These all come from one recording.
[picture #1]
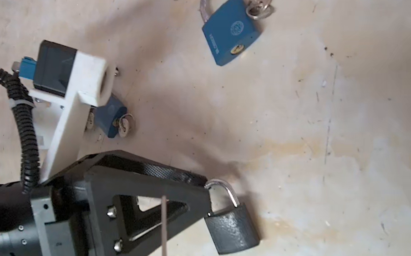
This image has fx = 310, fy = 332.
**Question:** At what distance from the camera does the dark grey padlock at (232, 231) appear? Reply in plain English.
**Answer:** 213 mm or so.

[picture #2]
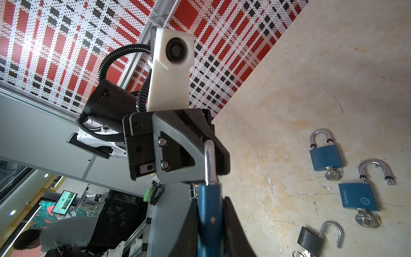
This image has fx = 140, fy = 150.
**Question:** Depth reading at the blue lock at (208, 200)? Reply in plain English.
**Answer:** The camera is 74 mm from the blue lock at (208, 200).

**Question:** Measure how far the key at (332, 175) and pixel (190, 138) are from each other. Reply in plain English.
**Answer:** My estimate is 289 mm.

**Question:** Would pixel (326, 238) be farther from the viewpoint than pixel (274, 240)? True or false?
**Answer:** False

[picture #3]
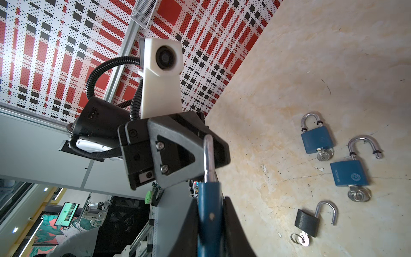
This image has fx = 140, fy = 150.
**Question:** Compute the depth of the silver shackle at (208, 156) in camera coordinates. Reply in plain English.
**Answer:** Its depth is about 87 mm.

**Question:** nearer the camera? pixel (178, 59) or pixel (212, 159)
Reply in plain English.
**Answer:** It's pixel (212, 159).

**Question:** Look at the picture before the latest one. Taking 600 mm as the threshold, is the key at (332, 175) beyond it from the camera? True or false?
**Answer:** False

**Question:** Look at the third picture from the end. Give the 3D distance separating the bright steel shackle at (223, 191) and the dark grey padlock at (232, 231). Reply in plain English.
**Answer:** Around 36 mm.

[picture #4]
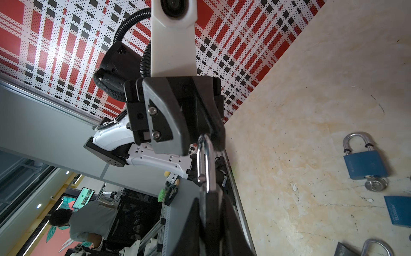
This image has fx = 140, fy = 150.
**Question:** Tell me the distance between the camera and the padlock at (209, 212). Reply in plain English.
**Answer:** 69 mm, roughly.

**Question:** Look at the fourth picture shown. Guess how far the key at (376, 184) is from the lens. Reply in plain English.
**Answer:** Maybe 224 mm.

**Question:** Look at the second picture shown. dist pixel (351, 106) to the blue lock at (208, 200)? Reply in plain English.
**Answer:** I get 363 mm.

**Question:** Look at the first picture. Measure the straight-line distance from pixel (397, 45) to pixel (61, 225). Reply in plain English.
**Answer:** 207 mm or so.

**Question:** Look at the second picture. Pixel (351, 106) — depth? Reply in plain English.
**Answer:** Pixel (351, 106) sits about 286 mm away.

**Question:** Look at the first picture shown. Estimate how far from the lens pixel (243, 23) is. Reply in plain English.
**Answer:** It's roughly 228 mm from the lens.

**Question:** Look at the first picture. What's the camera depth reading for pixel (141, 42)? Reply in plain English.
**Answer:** The camera is 317 mm from pixel (141, 42).

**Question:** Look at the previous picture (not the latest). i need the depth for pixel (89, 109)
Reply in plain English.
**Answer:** I'd estimate 179 mm.

